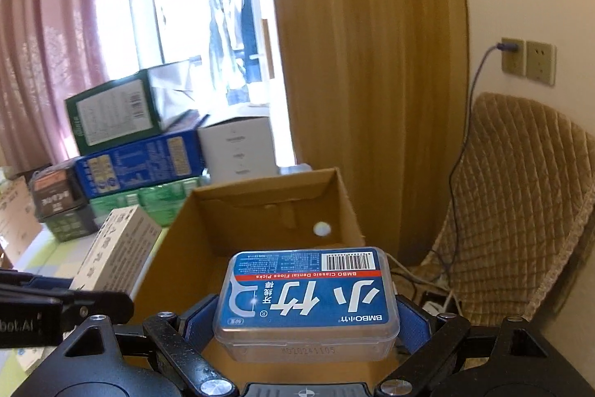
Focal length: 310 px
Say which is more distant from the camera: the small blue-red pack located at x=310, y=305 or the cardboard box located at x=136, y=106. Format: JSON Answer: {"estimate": "cardboard box"}
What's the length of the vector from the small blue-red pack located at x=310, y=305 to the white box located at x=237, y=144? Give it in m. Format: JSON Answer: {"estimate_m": 0.457}
